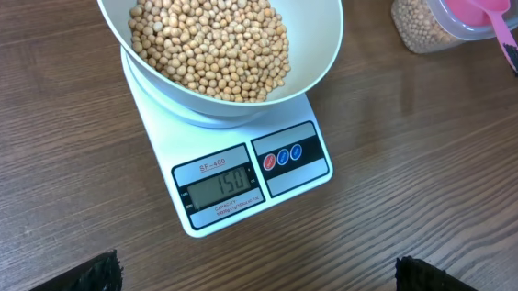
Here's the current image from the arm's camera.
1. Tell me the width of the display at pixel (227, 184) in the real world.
roughly 2.0 centimeters
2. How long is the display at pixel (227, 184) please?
Approximately 5.1 centimeters.
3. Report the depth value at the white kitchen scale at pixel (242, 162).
Its depth is about 26.3 centimeters.
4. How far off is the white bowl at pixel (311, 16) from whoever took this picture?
About 24.9 centimeters from the camera.
